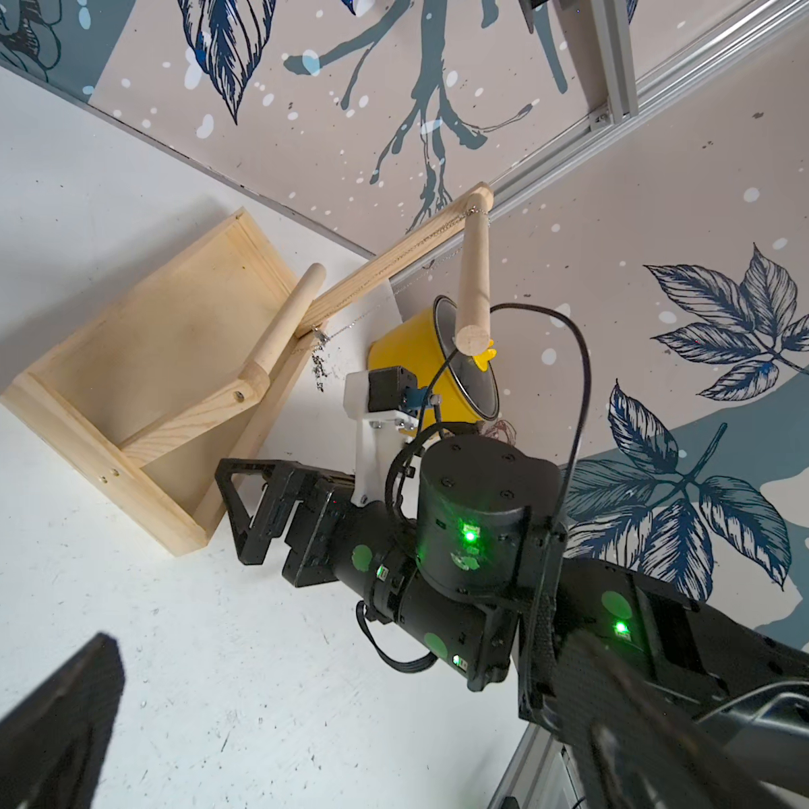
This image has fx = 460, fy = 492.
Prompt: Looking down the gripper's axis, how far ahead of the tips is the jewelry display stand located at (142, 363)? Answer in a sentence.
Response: The forward offset of the jewelry display stand located at (142, 363) from the gripper's fingertips along the gripper's pointing direction is 271 millimeters.

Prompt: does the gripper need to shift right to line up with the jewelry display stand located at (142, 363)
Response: nope

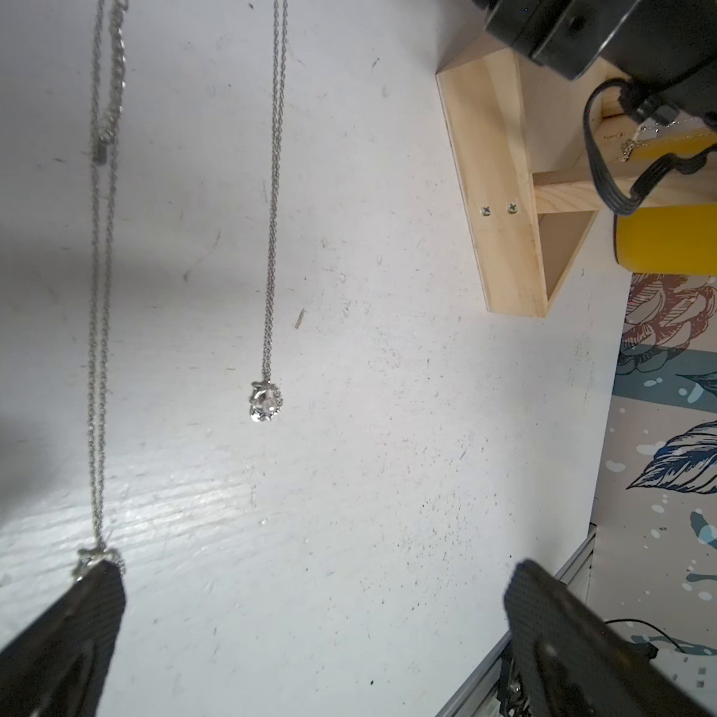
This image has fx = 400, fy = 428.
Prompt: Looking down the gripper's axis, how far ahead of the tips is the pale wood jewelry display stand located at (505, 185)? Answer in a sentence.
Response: The forward offset of the pale wood jewelry display stand located at (505, 185) from the gripper's fingertips along the gripper's pointing direction is 171 millimeters.

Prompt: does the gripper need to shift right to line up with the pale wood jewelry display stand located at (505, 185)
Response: yep

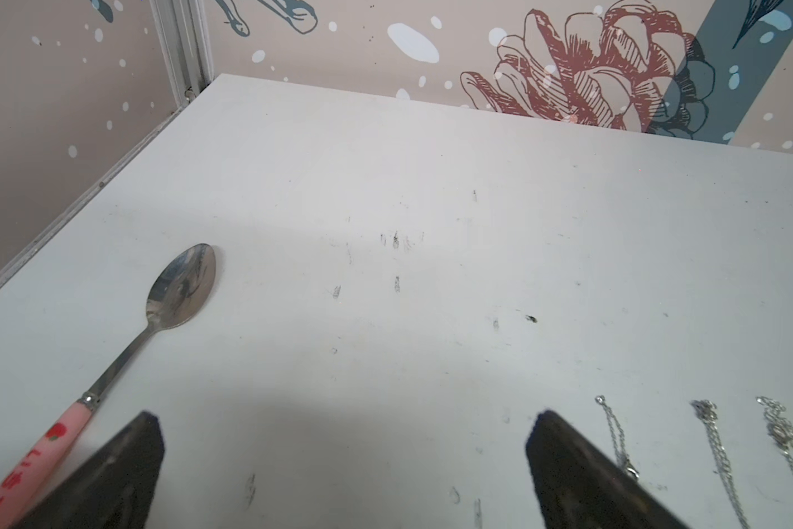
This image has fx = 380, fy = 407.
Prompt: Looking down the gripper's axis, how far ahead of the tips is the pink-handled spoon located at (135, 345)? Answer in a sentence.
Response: The forward offset of the pink-handled spoon located at (135, 345) from the gripper's fingertips along the gripper's pointing direction is 90 millimeters.

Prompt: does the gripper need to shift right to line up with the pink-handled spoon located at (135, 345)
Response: nope

